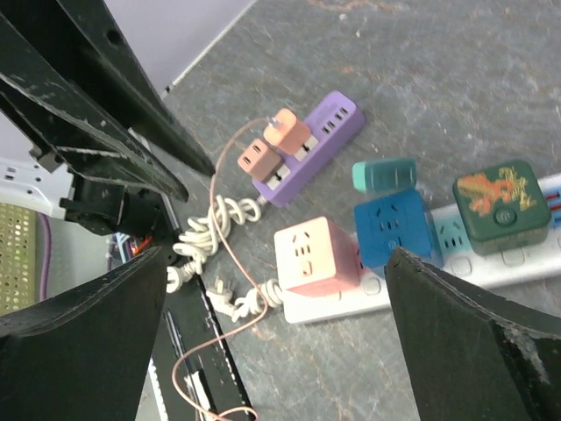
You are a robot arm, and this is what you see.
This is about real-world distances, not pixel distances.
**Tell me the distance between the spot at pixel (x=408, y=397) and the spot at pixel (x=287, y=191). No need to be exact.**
Approximately 260 mm.

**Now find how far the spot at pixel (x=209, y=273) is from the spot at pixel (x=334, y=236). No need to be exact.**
Approximately 236 mm.

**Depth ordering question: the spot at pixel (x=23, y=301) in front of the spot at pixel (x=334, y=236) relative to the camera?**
No.

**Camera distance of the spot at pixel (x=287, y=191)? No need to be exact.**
Approximately 478 mm.

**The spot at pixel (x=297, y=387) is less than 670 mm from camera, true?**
Yes.

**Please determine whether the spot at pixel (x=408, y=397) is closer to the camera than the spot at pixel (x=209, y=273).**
Yes.

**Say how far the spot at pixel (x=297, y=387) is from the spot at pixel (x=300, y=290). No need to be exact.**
Approximately 127 mm.

